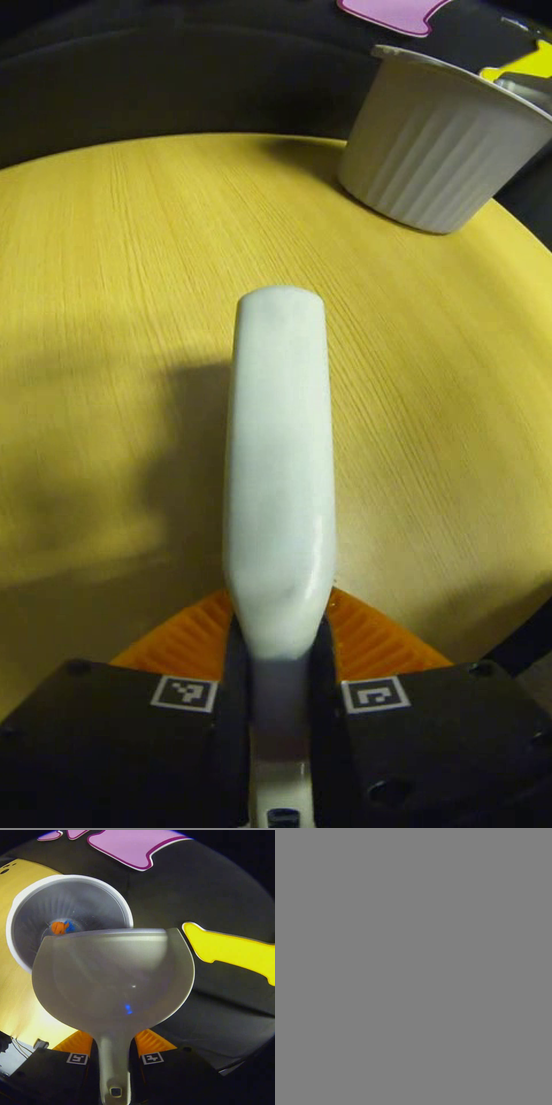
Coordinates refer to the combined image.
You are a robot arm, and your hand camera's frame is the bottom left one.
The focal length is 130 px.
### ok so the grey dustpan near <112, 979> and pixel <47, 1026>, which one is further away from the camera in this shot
Pixel <47, 1026> is further.

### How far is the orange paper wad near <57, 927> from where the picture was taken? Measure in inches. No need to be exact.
Maybe 9 in.

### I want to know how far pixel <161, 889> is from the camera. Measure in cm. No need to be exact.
Depth: 20 cm.

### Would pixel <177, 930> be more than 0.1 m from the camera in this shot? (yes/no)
yes

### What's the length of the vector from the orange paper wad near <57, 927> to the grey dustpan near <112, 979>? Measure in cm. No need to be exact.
About 20 cm apart.

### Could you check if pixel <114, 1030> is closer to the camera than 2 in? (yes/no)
no

